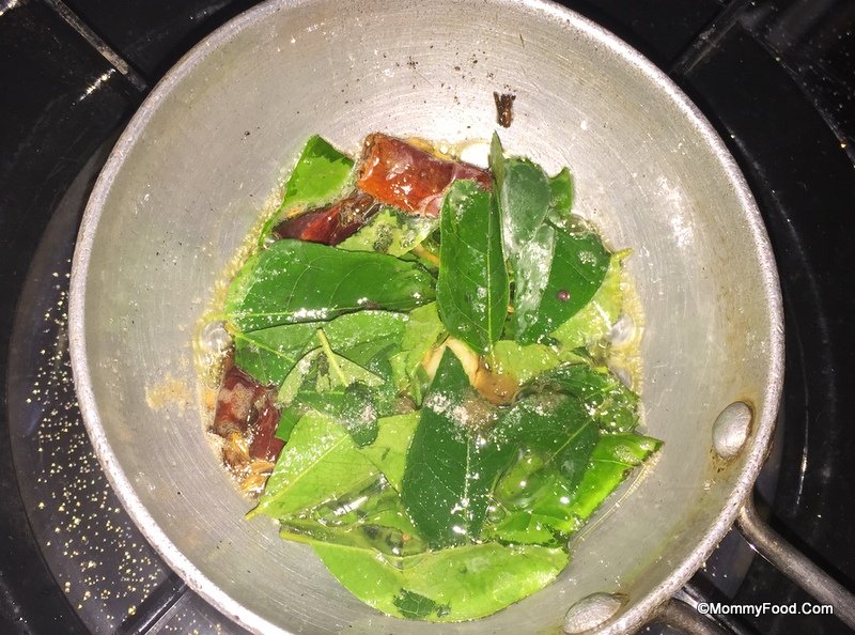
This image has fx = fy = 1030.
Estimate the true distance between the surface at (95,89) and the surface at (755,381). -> 15.4 centimetres
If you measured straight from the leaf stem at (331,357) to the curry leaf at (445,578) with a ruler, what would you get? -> 4.4 centimetres
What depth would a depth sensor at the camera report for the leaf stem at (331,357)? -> 18.8 centimetres
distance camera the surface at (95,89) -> 23.1 centimetres
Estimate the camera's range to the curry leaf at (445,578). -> 18.3 centimetres
